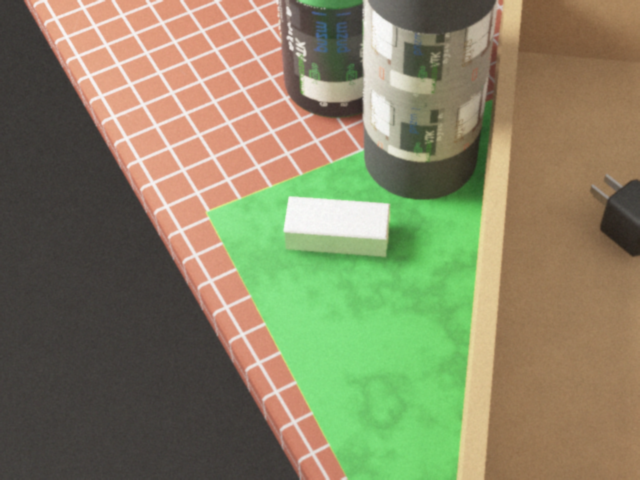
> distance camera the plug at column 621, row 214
27.8 inches
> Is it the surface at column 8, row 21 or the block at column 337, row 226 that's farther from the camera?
The surface at column 8, row 21
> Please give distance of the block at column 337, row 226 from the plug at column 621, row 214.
6.8 inches
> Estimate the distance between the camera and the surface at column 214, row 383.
58.7 inches
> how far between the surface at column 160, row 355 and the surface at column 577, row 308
35.2 inches
